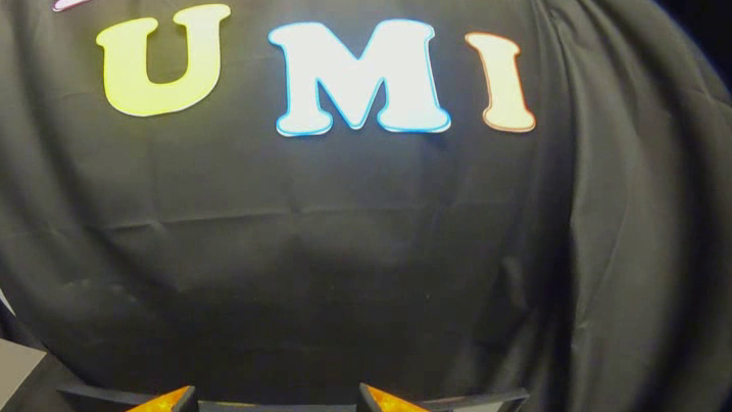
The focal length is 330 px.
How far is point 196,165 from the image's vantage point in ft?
2.120

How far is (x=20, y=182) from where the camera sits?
0.481 metres

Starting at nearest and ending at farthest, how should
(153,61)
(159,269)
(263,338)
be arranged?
(153,61) → (159,269) → (263,338)

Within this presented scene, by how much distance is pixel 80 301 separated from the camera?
59.2 cm

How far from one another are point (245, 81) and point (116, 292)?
665 millimetres

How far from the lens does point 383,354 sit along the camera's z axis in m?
0.834

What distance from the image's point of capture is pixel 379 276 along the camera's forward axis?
0.768m

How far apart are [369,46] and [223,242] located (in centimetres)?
59.5

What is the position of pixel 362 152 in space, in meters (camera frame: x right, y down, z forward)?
(-0.003, -0.129, 0.705)

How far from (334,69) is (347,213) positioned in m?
0.360

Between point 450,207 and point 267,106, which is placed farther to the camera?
point 450,207

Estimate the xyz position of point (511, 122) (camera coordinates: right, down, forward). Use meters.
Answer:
(0.376, -0.252, 0.767)

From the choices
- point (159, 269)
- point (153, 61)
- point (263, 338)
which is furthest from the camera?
point (263, 338)

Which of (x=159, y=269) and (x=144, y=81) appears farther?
(x=159, y=269)

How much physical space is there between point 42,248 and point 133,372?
0.493 metres

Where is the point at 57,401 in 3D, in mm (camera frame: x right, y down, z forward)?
(-263, 188, 146)

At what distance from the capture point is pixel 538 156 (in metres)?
0.816

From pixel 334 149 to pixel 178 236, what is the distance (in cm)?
40.9

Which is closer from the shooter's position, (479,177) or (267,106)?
(267,106)

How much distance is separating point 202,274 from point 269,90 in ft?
1.635

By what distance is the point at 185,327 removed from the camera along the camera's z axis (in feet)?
2.281

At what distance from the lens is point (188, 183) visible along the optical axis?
64.7cm

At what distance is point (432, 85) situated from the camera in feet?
2.289
